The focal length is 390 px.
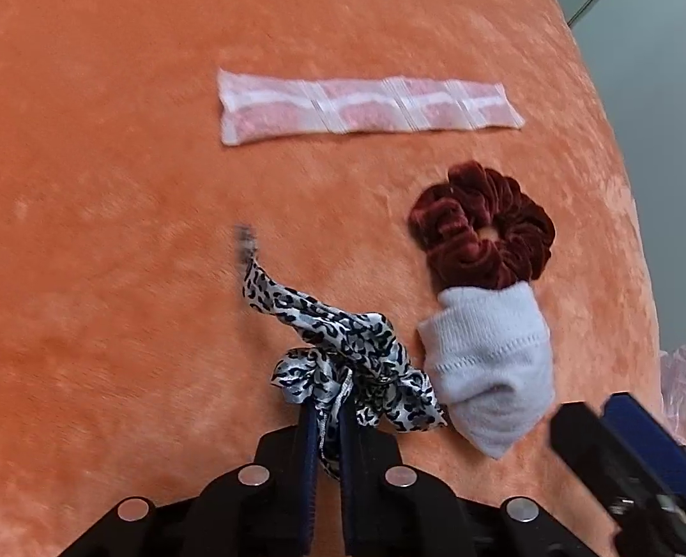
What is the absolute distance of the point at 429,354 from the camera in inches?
5.86

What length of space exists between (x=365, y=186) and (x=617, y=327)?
0.218m

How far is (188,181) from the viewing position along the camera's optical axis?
15.2 centimetres

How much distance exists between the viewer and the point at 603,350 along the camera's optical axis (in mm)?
224

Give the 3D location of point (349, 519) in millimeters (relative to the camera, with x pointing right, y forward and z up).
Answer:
(2, 67, -47)

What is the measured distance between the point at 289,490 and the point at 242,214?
0.372 feet

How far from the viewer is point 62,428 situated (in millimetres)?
104

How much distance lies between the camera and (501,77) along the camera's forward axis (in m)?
0.281

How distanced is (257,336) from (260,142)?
0.089m

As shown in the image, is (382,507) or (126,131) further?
(126,131)

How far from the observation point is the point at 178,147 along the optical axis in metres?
0.155

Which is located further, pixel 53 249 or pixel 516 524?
pixel 53 249

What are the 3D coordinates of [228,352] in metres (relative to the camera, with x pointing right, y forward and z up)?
(-0.041, 0.137, -0.027)

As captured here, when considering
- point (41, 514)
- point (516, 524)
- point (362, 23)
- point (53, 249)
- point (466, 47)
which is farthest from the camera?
point (466, 47)

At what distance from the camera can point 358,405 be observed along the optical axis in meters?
0.108

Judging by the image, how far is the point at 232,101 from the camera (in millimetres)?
164

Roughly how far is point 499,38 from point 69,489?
45.1 centimetres
